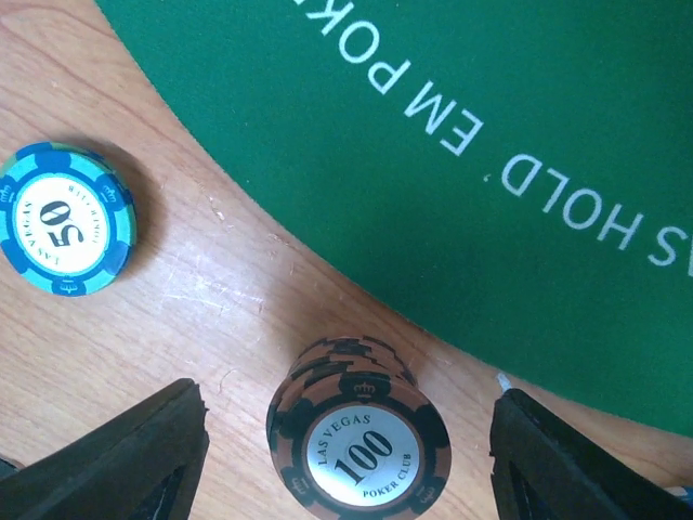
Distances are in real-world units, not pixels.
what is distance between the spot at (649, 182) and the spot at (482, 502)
That's roughly 10.3 cm.
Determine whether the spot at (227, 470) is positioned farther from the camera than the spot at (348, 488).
Yes
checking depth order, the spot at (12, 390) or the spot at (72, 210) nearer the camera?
The spot at (72, 210) is nearer.
